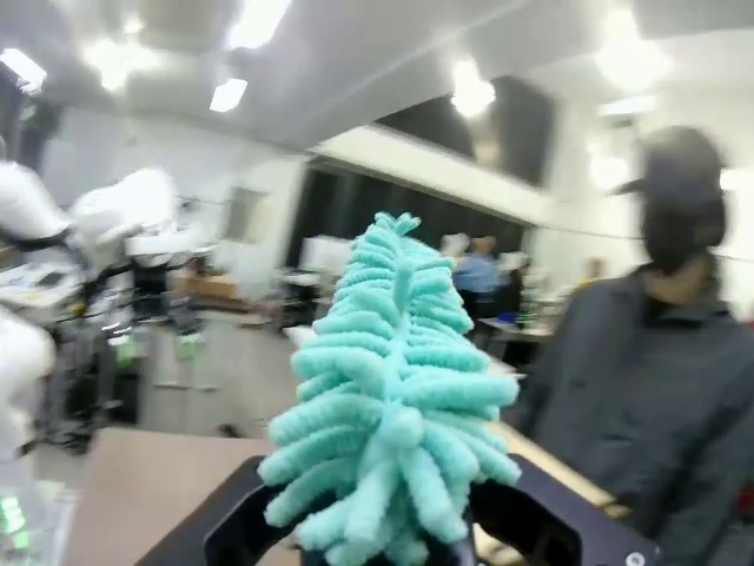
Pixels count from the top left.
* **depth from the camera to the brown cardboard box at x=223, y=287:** 242.6 cm
